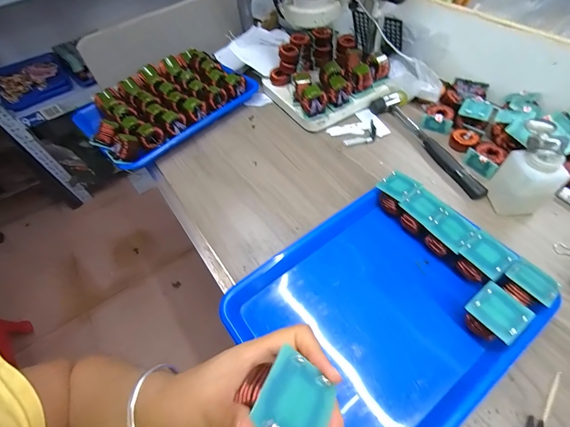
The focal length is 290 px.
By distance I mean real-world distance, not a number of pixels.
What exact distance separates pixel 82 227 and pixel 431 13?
5.959 feet

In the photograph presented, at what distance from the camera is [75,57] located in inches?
51.02

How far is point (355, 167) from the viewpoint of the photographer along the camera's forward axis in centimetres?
51.2

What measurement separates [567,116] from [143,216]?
1685 millimetres

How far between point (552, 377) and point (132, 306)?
1.307m

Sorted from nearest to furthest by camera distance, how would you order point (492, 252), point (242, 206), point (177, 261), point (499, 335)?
point (499, 335), point (492, 252), point (242, 206), point (177, 261)

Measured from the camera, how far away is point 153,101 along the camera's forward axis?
1.947 ft

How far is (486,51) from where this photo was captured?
55.9 centimetres

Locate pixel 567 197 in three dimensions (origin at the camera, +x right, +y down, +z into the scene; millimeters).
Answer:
(411, -23, 429)

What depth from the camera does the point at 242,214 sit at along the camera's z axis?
47.6cm

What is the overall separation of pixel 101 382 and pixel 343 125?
538 mm

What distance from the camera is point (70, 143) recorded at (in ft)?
4.969

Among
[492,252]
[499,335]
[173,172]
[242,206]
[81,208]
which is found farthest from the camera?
[81,208]

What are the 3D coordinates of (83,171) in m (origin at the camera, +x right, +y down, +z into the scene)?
(-1.007, -0.209, 1.470)

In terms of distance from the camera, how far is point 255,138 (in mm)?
583

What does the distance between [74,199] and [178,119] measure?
1349 millimetres

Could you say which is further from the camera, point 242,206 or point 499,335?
point 242,206

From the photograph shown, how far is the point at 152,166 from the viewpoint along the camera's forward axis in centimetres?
56.6

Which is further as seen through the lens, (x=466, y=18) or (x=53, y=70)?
(x=53, y=70)

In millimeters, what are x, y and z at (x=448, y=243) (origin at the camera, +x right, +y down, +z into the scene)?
(201, 37, 362)

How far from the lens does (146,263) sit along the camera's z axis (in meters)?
1.286

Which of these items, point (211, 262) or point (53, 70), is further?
point (53, 70)

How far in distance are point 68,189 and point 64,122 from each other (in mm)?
334
